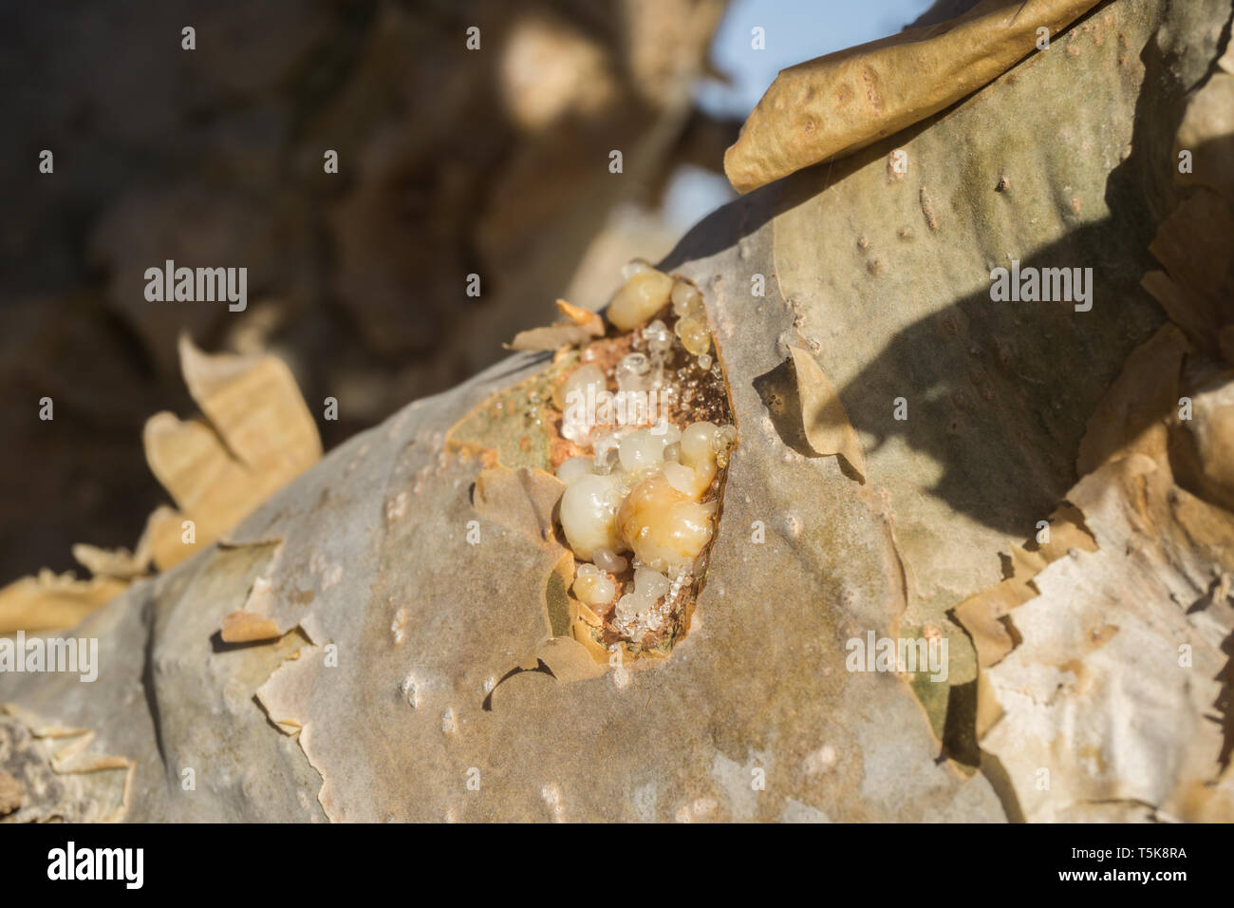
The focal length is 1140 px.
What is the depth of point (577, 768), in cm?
12.5
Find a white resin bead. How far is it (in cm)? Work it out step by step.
Position in the image: (591, 514)
Edges: (588, 559), (593, 475)
Span in the image = sqrt((593 - 588)**2 + (559 - 475)**2) = 84 px
Real span ~ 1.0 cm
Distance = focal length * real span / span in the image = 1140 * 1.0 / 84 = 13.6 cm
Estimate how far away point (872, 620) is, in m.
0.118
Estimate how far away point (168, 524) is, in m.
0.197
